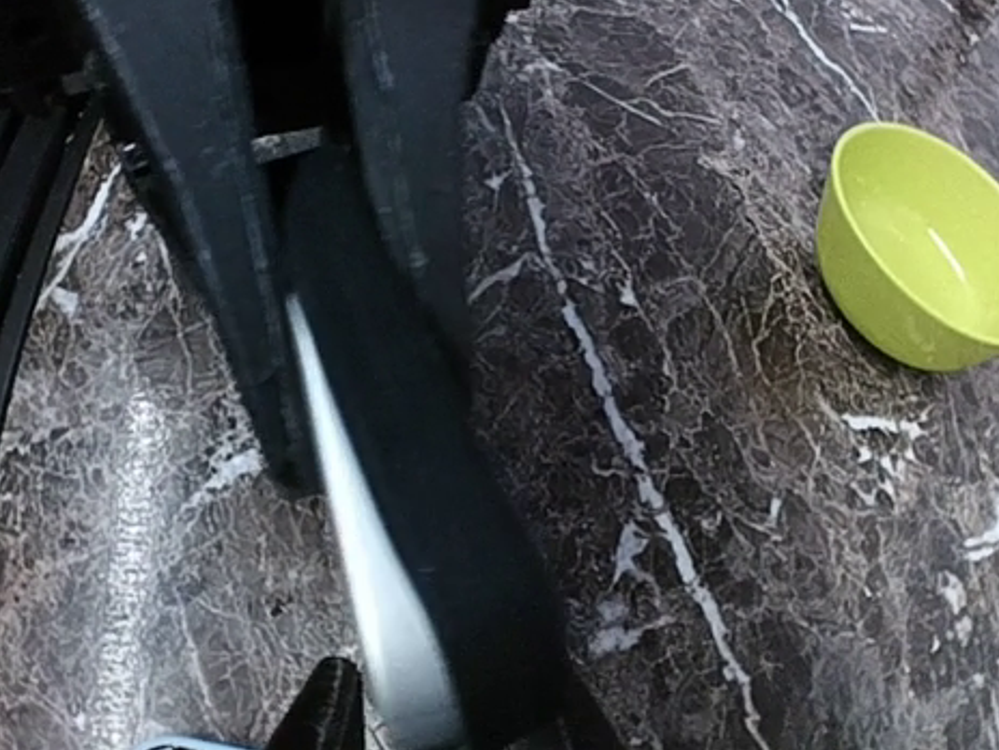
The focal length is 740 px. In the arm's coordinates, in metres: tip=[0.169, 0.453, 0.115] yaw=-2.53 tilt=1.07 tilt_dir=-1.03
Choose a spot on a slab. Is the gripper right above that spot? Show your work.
Slab: pixel (416, 505)
Going straight down, the gripper lands at: (443, 687)
Error right in the picture ≈ -0.008 m
Error up in the picture ≈ 0.012 m
Picture right, in the arm's axes = (cos(yaw), sin(yaw)) = (cos(-2.53), sin(-2.53)) = (-0.819, -0.574)
Picture up, in the arm's axes = (-sin(yaw), cos(yaw)) = (0.574, -0.819)
Move = error right × picture right + error up × picture up = -0.008 × (-0.819, -0.574) + 0.012 × (0.574, -0.819) = (0.013, -0.005) m
Goal = tip + move = (0.169, 0.453) + (0.013, -0.005) = (0.182, 0.448) m
Distance to move = √(0.013² + (-0.005)²) = 0.014 m
Lined up (within 0.02 m)? 0.014 < 0.02, so yes
